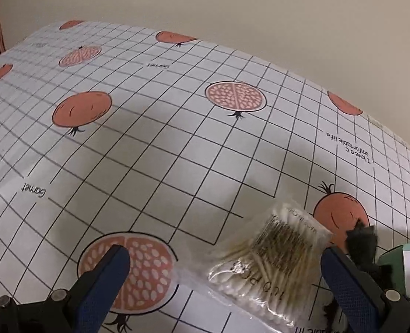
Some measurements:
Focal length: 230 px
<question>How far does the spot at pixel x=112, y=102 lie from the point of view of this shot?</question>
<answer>22.7 centimeters.</answer>
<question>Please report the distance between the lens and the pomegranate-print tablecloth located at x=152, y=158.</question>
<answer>18.9 centimeters.</answer>
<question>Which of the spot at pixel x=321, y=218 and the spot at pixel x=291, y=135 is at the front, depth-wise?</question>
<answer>The spot at pixel x=321, y=218.</answer>
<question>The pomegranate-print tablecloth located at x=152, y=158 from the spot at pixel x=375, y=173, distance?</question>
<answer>25.0 centimeters.</answer>
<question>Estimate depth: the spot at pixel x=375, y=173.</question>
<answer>21.5 centimeters.</answer>
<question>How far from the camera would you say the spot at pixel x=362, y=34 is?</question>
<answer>24.5 centimeters.</answer>
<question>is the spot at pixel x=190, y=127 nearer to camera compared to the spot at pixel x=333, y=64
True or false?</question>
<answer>True.</answer>
